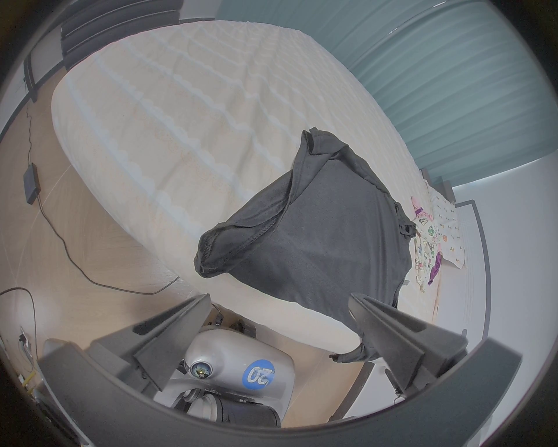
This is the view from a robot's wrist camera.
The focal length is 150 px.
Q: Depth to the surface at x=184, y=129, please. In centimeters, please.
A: 16.3 cm from the camera.
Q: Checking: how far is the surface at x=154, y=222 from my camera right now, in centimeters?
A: It's 14.0 cm away.
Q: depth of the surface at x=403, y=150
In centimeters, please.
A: 78.5 cm or so.
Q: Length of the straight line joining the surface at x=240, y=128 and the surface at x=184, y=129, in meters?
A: approx 0.082 m
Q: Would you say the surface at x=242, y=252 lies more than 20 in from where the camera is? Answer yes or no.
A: No.
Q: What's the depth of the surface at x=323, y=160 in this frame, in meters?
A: 0.262 m.
